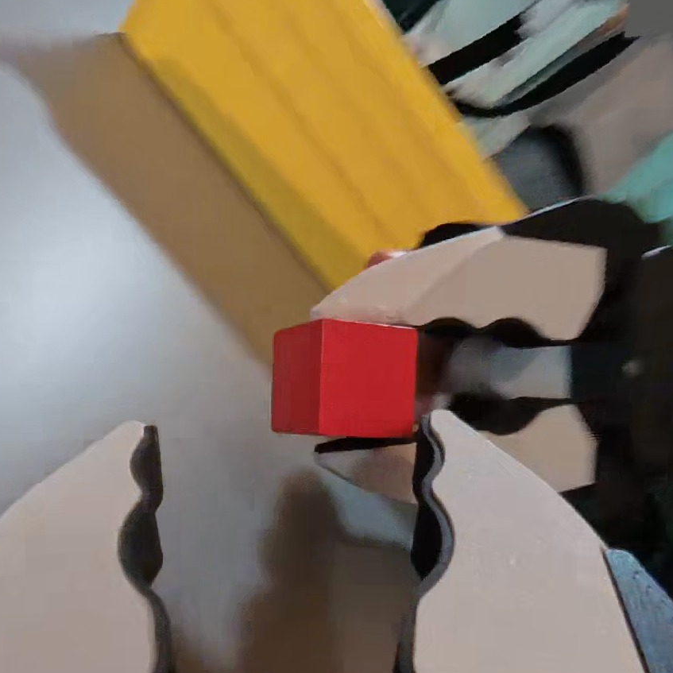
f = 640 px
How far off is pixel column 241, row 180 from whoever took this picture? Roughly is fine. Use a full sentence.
The range from the camera to pixel column 241, row 180 is 0.41 meters.

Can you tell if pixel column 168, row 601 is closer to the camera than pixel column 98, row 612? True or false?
false

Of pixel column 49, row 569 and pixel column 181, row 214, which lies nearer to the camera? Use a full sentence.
Of pixel column 49, row 569 and pixel column 181, row 214, the one in front from the camera's view is pixel column 49, row 569.

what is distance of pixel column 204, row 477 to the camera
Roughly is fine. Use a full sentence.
Relative to the camera, pixel column 204, row 477 sits at a depth of 0.22 meters.

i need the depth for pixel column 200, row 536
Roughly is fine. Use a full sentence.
The image puts pixel column 200, row 536 at a depth of 0.20 meters.

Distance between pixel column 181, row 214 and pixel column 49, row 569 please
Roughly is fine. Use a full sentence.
The 3D distance between pixel column 181, row 214 and pixel column 49, row 569 comes to 0.26 meters.

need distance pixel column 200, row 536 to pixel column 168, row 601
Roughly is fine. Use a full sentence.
The straight-line distance between pixel column 200, row 536 and pixel column 168, row 601 is 0.03 meters.

